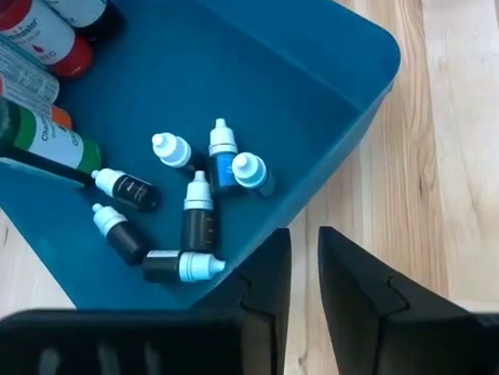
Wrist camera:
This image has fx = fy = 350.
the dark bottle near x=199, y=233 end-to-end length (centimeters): 4.9
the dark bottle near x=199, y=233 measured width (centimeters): 1.7
